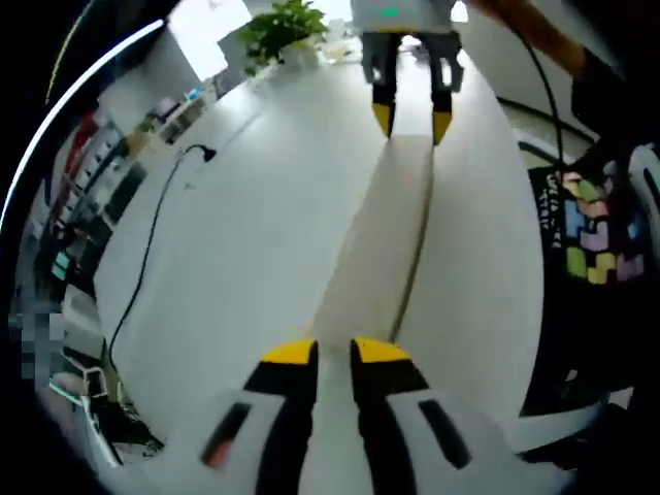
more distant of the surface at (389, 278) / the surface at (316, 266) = the surface at (316, 266)
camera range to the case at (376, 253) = 16.0 centimetres
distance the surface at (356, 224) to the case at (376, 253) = 3.2 centimetres
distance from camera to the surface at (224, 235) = 26.3 centimetres
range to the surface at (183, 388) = 16.7 centimetres
